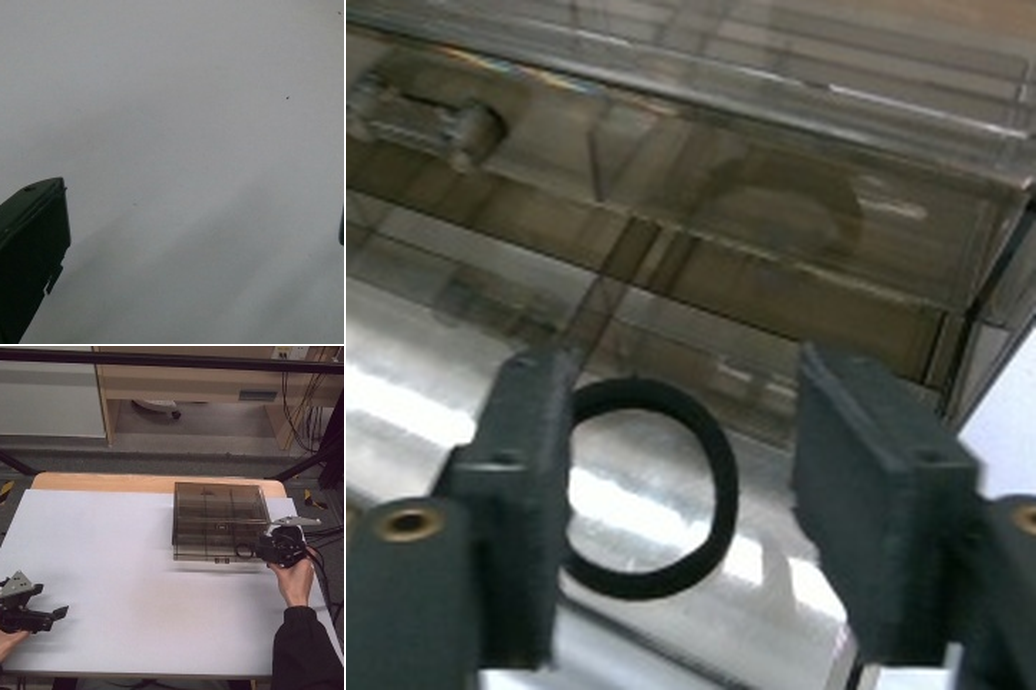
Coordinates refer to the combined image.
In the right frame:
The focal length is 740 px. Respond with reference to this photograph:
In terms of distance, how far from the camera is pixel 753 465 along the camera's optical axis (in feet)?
0.638

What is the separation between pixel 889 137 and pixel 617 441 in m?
0.114

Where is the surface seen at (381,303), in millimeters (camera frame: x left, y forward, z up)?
(98, 224, 13)

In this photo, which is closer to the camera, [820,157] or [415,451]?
[820,157]

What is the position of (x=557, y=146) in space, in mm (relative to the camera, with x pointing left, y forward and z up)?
(26, 139, 38)

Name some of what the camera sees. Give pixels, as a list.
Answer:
- black elastic ring (719,488)

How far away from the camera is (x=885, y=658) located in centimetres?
7.8

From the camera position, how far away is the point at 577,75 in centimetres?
12.3

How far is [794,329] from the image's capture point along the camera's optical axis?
216mm

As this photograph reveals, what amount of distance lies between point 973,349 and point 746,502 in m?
0.073

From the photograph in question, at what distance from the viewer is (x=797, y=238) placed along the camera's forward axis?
134mm

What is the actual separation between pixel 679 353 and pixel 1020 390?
3.64 inches

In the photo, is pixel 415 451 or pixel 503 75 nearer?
pixel 503 75

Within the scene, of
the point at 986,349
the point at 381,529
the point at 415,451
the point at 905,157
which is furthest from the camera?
the point at 415,451

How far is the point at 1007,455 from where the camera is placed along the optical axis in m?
0.196

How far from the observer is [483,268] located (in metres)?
0.227

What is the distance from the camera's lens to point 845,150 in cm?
11.5

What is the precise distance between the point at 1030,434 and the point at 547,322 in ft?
0.445
